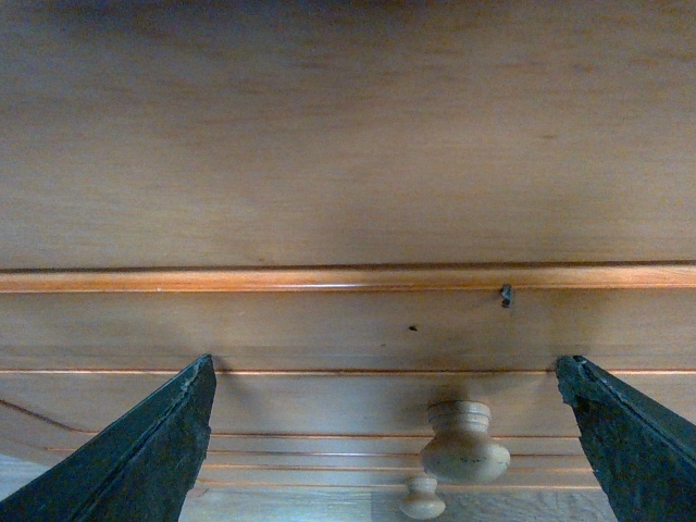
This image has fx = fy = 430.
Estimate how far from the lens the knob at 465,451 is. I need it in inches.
Roughly 4.4 inches

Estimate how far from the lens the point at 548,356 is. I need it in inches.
Roughly 3.8 inches

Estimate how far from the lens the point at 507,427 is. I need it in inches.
Roughly 5.3 inches

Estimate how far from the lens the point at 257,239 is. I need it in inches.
Roughly 2.7 inches

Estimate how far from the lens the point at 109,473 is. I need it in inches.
Roughly 2.4 inches

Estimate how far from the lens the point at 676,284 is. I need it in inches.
Roughly 2.9 inches

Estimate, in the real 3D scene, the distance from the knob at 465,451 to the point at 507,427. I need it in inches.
Roughly 1.2 inches

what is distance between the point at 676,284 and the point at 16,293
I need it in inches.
Roughly 4.7 inches

